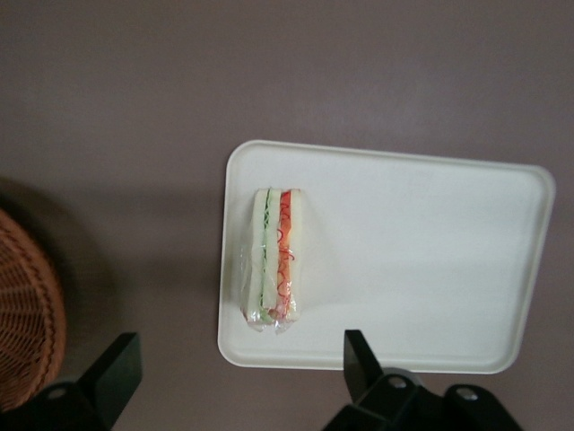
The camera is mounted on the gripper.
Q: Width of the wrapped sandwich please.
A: 53mm, roughly.
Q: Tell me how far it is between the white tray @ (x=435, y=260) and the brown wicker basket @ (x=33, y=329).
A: Roughly 467mm in a straight line.
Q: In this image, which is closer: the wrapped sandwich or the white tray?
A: The wrapped sandwich is nearer the lens.
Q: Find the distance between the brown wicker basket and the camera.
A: Roughly 387mm.
